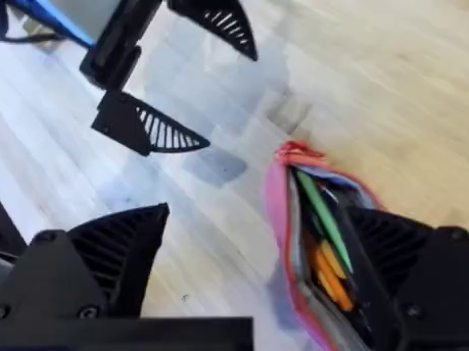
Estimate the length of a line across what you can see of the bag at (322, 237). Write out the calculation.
Physical size ≈ 14.6 cm
Endpoints: (318, 341), (325, 162)
Size in the image = √((325 - 318)² + (341 - 162)²) = 179 px
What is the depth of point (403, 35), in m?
0.414
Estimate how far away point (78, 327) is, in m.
0.101
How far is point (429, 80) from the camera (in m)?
0.393
